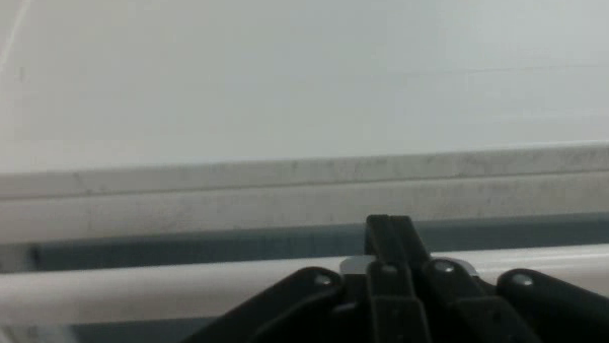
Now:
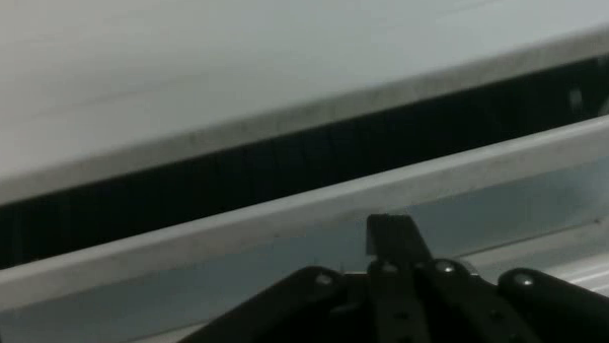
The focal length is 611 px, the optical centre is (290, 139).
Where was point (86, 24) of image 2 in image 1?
[229, 83]
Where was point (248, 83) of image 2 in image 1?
[338, 136]
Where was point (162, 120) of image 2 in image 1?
[273, 148]
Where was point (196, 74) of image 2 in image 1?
[301, 125]
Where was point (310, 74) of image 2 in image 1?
[384, 138]
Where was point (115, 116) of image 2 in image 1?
[240, 140]
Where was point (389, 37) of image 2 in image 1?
[445, 125]
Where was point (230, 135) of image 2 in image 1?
[318, 169]
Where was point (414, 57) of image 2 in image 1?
[462, 140]
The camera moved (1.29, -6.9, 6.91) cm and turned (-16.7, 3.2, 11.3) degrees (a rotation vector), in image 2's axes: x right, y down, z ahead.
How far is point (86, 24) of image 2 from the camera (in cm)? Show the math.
In image 1: (229, 83)
Lens distortion: small
Without the rotation = (229, 83) rotated by (16.7, -3.2, -11.3) degrees = (160, -89)
Shift in y = -89 − 24 = -113 px
Pixels from centre = -89 − 139 = -228 px
Depth = (focal length × move down − pixels from centre × move ahead) / shift = (611 × (-6.9) − (-228) × 6.91) / (-113) = (-4215.9 − (-1575.48)) / (-113) = -2640.42 / (-113) = 23.4 cm
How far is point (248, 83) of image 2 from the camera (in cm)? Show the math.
In image 1: (338, 136)
Lens distortion: small
Without the rotation = (338, 136) rotated by (16.7, -3.2, -11.3) degrees = (285, -53)
Shift in y = -53 − 83 = -136 px
Pixels from centre = -53 − 139 = -192 px
Depth = (focal length × move down − pixels from centre × move ahead) / shift = (611 × (-6.9) − (-192) × 6.91) / (-136) = (-4215.9 − (-1326.72)) / (-136) = -2889.18 / (-136) = 21.2 cm
